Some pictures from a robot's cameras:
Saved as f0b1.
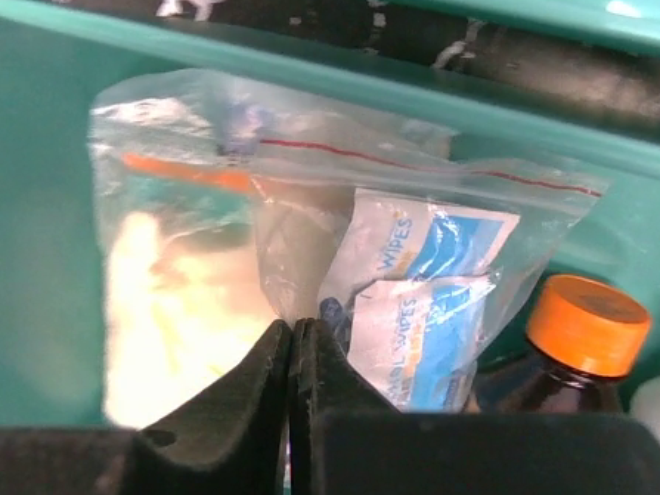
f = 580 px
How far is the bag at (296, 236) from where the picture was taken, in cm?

15

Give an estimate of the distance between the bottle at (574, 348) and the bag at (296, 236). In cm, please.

8

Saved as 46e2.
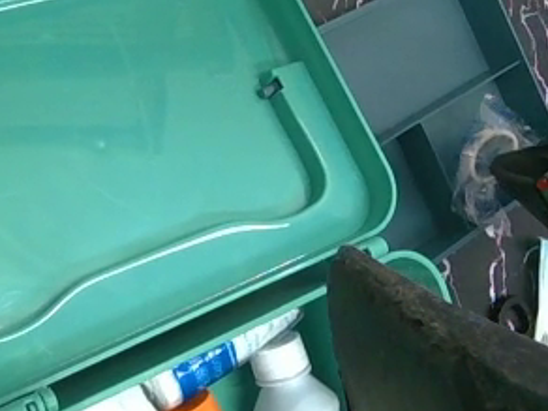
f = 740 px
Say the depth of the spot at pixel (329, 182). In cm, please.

32

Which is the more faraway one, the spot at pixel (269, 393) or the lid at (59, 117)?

spot at pixel (269, 393)

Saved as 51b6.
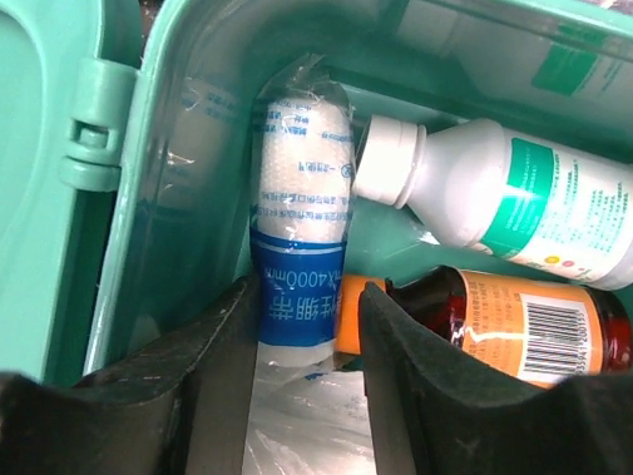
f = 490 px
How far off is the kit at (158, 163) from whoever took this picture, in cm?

8

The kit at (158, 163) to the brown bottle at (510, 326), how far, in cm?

13

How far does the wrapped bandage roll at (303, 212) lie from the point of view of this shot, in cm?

15

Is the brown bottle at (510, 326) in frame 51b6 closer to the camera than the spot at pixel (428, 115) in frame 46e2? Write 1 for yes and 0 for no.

1

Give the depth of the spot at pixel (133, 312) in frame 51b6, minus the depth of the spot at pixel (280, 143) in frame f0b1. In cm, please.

-6

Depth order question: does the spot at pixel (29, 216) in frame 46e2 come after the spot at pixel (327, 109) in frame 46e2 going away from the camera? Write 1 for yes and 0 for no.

0

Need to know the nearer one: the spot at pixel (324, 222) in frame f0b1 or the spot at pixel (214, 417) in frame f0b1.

spot at pixel (214, 417) in frame f0b1

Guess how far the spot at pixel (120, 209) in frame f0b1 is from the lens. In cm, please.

16

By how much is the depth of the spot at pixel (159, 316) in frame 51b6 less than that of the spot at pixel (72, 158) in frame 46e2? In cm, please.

18

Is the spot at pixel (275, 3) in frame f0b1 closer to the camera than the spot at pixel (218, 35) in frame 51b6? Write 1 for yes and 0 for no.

0

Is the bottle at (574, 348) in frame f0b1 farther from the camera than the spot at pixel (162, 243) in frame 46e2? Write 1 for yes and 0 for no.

0

